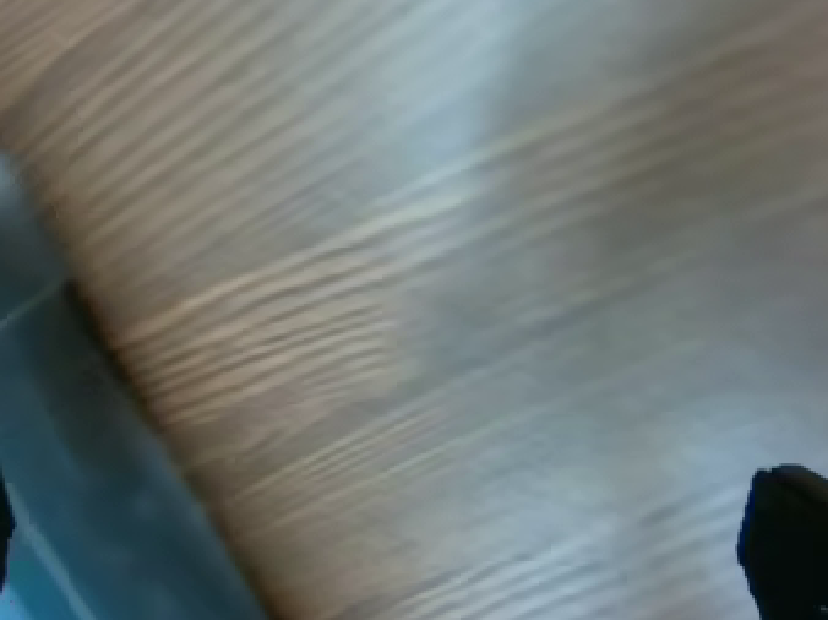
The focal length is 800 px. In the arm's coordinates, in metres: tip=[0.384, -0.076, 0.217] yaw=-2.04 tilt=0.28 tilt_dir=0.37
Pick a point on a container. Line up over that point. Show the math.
Container: at (64, 439)
Going straight down, the gripper lands at: (502, 168)
Offset right in the picture ≈ -0.167 m
Offset up in the picture ≈ -0.108 m
Picture right, in the arm's axes = (cos(yaw), sin(yaw)) = (cos(-2.04), sin(-2.04)) = (-0.452, -0.892)
Picture up, in the arm's axes = (-sin(yaw), cos(yaw)) = (0.892, -0.452)
Move = offset right × picture right + offset up × picture up = -0.167 × (-0.452, -0.892) + (-0.108) × (0.892, -0.452) = (-0.021, 0.198) m
New position = tip + move = (0.384, -0.076) + (-0.021, 0.198) = (0.363, 0.122) m
Distance to move = √((-0.021)² + 0.198²) = 0.199 m
Lined up already (within 0.02 m)? 0.199 ≥ 0.02, so no
